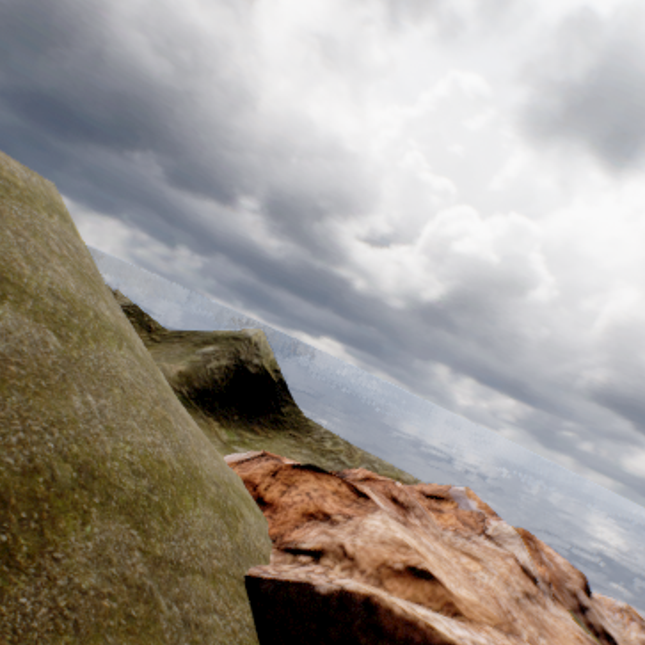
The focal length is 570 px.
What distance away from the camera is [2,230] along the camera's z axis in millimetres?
10116

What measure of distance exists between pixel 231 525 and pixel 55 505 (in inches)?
191

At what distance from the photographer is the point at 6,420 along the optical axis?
7.34 meters

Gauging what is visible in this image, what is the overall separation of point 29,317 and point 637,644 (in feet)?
110

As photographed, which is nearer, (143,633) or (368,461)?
(143,633)

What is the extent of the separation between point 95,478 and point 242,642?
3935 millimetres

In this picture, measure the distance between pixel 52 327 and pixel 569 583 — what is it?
26972mm

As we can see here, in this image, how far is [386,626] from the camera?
32.5 ft

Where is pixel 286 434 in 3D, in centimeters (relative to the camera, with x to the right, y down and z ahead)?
(-192, 610, 2928)

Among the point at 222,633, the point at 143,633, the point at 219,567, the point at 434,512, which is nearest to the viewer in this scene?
the point at 143,633

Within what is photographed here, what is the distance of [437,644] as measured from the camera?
10008mm

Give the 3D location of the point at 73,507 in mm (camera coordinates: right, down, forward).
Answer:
(-3481, 2607, 7412)

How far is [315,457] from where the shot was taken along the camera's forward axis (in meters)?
28.0

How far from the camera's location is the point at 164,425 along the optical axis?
1103 centimetres

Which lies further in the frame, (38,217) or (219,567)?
(38,217)

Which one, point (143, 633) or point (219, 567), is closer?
point (143, 633)

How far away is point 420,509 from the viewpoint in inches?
737

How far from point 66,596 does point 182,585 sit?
7.49 feet

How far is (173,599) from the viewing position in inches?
318

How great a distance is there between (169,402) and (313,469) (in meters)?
5.85

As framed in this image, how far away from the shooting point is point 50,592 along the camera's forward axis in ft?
21.0

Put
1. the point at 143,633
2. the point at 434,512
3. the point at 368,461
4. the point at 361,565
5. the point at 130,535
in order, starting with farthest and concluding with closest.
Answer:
the point at 368,461, the point at 434,512, the point at 361,565, the point at 130,535, the point at 143,633

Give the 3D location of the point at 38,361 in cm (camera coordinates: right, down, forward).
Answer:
(-442, 66, 856)
